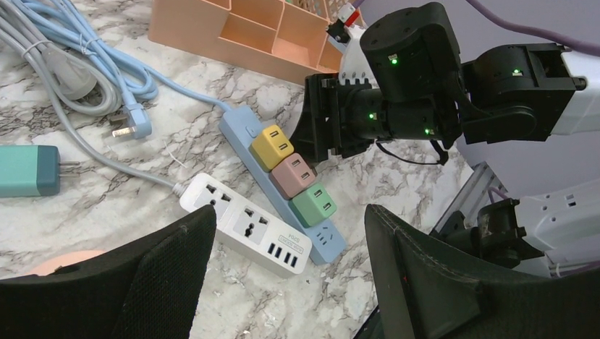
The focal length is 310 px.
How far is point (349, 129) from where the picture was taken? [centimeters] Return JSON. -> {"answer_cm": 35.9}
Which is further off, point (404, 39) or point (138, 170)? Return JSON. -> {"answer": "point (138, 170)"}
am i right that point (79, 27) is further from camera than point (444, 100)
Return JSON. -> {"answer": true}
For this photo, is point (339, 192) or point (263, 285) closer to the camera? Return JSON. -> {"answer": "point (263, 285)"}
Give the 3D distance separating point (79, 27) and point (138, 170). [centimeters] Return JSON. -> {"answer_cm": 16.9}
